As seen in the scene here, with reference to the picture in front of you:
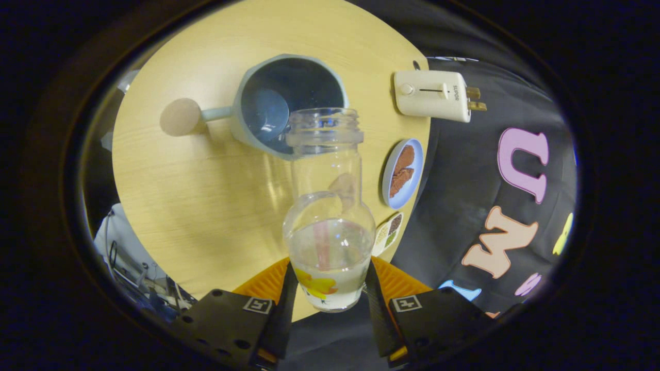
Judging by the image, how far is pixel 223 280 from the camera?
225 millimetres

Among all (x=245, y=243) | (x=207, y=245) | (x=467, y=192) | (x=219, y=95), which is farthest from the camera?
(x=467, y=192)

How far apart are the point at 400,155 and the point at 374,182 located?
102mm

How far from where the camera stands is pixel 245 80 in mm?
71

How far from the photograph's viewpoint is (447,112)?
24.0 centimetres

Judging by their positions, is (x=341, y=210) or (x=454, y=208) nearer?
(x=341, y=210)

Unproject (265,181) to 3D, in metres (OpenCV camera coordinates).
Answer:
(-0.094, -0.017, 0.222)

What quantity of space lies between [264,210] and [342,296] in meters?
0.178

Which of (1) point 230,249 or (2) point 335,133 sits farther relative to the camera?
(1) point 230,249

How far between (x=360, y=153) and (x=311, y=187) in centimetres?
25.2

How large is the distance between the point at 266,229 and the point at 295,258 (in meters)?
0.172

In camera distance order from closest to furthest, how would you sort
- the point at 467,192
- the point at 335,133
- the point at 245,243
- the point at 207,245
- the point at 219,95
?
the point at 335,133, the point at 219,95, the point at 207,245, the point at 245,243, the point at 467,192

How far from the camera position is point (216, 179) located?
177 millimetres

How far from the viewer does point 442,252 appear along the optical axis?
639mm

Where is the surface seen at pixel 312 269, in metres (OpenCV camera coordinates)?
(-0.013, 0.055, 0.094)

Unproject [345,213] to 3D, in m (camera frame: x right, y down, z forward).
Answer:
(0.007, 0.013, 0.092)

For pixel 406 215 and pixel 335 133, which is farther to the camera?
pixel 406 215

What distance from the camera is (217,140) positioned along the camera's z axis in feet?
0.524

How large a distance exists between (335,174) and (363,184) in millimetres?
279

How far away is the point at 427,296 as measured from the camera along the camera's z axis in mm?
64

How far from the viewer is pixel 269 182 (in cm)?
22.6

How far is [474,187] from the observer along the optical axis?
0.522 m

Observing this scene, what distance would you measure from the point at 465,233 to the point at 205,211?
2.827ft
